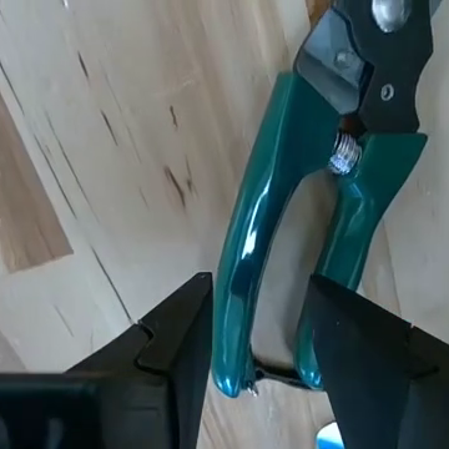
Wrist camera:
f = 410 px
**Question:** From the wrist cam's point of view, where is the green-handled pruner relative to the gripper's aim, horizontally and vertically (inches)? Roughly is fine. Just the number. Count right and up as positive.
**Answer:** (1, 2)

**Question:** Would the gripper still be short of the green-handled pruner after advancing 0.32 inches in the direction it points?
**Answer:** Yes.

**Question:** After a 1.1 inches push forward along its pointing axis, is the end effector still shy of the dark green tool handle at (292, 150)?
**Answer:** No.

